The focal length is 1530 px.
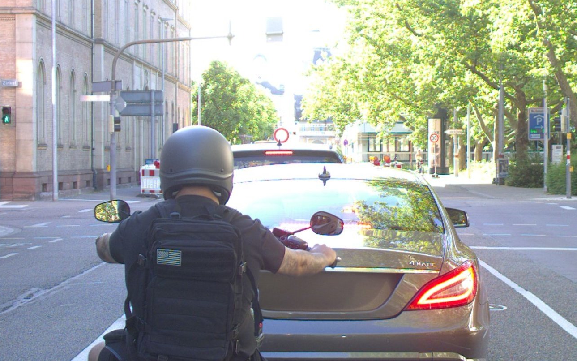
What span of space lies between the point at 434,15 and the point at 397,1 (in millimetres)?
3190

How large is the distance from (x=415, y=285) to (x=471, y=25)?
208ft

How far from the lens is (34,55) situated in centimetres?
4853

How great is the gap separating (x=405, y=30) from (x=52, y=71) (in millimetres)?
29535

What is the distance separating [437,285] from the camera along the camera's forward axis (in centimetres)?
800

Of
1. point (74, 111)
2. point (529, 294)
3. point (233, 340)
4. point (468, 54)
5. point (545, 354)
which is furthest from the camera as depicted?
point (468, 54)

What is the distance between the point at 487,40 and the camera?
69.5 metres

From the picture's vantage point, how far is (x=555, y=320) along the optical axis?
14.0 m

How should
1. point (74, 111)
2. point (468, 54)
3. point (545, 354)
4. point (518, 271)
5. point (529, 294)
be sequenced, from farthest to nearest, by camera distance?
point (468, 54)
point (74, 111)
point (518, 271)
point (529, 294)
point (545, 354)

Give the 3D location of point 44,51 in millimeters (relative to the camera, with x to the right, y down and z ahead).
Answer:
(-7694, -4039, 48523)

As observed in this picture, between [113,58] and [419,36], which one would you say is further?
[419,36]

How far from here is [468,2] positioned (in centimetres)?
6890

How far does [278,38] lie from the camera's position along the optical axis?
5194 cm

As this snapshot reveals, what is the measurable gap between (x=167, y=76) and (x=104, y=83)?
19.3 metres

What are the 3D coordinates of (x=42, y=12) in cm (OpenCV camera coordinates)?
(-773, -525, 4847)

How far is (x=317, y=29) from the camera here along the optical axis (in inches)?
2037

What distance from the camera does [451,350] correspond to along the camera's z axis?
790cm

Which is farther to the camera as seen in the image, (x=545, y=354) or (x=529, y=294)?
(x=529, y=294)

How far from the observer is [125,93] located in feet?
210

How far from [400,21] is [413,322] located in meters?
68.1

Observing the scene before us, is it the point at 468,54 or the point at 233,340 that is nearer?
the point at 233,340

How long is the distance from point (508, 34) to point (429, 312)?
52.2 metres

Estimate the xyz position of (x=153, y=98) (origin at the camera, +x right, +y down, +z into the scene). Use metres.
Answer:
(-5.69, -3.42, 64.93)
